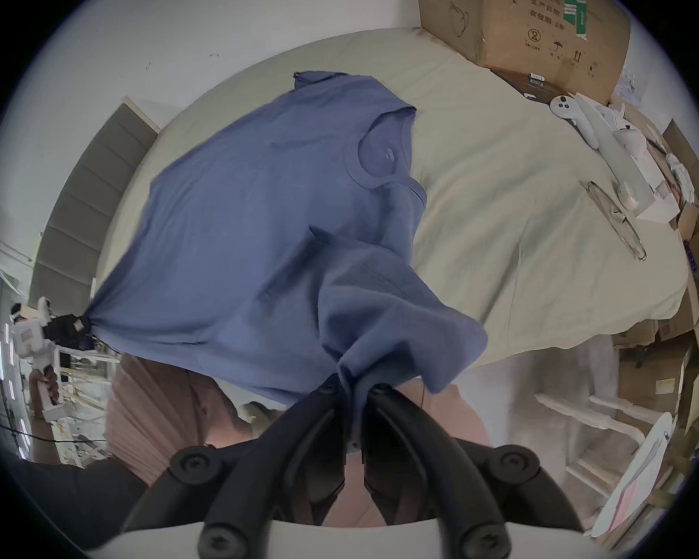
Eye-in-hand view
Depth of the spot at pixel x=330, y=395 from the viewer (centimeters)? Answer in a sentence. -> The estimated depth of the spot at pixel x=330, y=395 from the camera is 8.3 centimeters.
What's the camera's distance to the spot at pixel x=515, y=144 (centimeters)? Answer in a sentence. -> From the lens, the spot at pixel x=515, y=144 is about 21.2 centimeters away.
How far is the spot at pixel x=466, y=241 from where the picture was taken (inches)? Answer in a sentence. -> The spot at pixel x=466, y=241 appears at a camera distance of 7.7 inches.
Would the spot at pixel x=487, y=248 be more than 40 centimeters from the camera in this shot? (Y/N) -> N
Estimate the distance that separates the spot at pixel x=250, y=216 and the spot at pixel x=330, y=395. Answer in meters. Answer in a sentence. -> The straight-line distance between the spot at pixel x=250, y=216 and the spot at pixel x=330, y=395 is 0.241 meters.
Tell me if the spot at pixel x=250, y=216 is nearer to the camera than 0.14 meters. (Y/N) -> N
